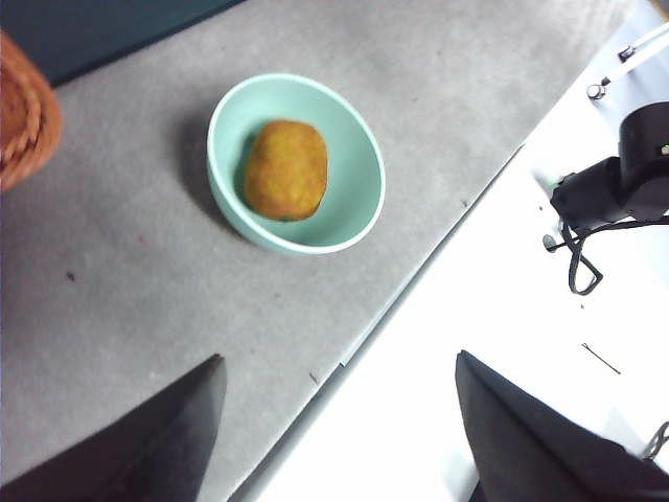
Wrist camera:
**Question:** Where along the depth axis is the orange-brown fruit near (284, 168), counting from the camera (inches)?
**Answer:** Roughly 11.9 inches.

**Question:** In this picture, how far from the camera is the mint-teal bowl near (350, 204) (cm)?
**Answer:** Roughly 33.5 centimeters.

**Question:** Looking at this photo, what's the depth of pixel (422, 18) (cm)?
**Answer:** Roughly 48.5 centimeters.

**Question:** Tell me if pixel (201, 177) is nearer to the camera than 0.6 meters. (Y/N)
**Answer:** Y.

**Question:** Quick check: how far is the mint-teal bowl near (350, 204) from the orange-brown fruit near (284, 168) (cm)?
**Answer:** Roughly 5.7 centimeters.

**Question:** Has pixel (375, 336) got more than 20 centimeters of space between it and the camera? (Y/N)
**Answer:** Y.

